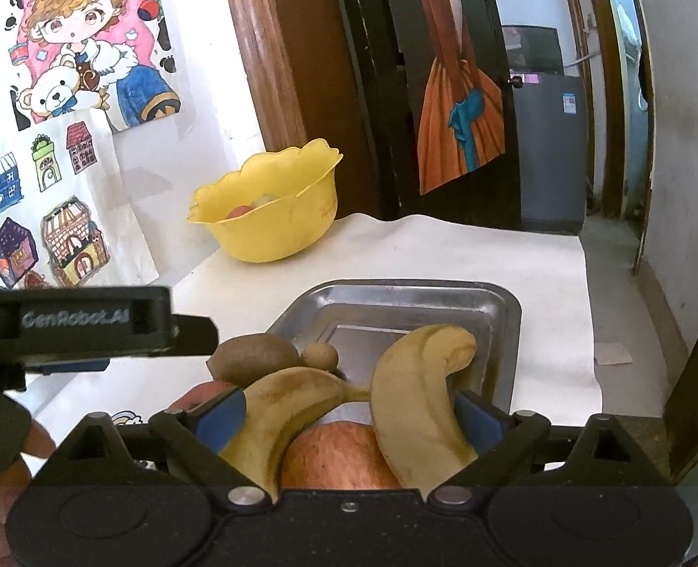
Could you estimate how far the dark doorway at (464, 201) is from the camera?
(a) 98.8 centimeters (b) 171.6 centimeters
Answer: a
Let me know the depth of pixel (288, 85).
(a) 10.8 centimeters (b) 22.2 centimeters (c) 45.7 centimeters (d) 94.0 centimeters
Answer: c
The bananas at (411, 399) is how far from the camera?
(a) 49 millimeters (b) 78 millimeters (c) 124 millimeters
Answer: c
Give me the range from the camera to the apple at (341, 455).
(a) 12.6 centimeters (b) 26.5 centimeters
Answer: a
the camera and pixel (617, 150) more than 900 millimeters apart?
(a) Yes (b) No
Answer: a
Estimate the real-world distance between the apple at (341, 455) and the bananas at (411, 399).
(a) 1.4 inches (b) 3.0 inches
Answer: a
